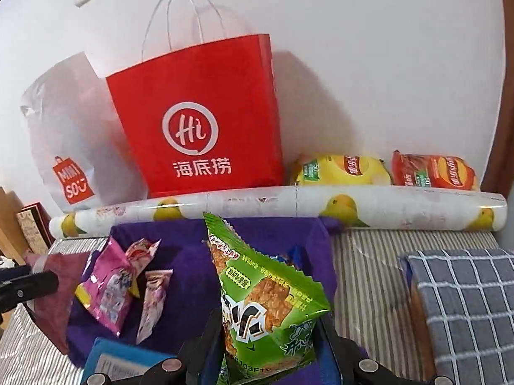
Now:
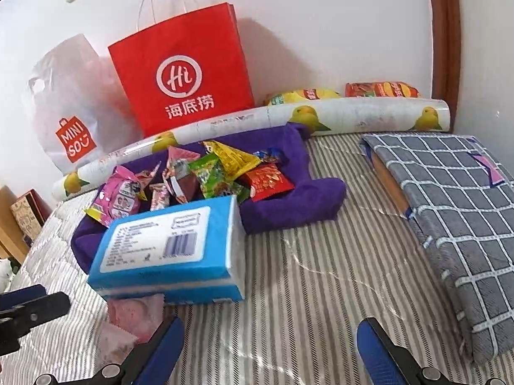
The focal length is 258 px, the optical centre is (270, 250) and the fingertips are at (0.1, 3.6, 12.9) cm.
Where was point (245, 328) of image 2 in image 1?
out of view
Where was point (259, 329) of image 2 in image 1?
out of view
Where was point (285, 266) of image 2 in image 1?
out of view
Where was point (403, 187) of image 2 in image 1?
[438, 365]
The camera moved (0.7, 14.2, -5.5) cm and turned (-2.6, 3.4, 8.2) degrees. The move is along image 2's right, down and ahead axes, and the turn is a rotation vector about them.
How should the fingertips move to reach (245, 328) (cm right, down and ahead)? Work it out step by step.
Match in image 1: out of view, so can't triangulate
Estimated depth ~ 21.6 cm
Right of the camera ~ -2.2 cm
Down from the camera ~ 6.7 cm
Offset = (right, down, depth) - fingertips = (-2.2, 6.7, 21.6) - (0.1, 3.6, 12.9) = (-2.3, 3.1, 8.7) cm
Is that point where the fingertips would close? no
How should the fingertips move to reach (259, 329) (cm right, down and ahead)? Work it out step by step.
Match in image 1: out of view, so can't triangulate
Estimated depth ~ 21.4 cm
Right of the camera ~ -1.0 cm
Down from the camera ~ 6.8 cm
Offset = (right, down, depth) - fingertips = (-1.0, 6.8, 21.4) - (0.1, 3.6, 12.9) = (-1.1, 3.2, 8.5) cm
Is that point where the fingertips would close? no
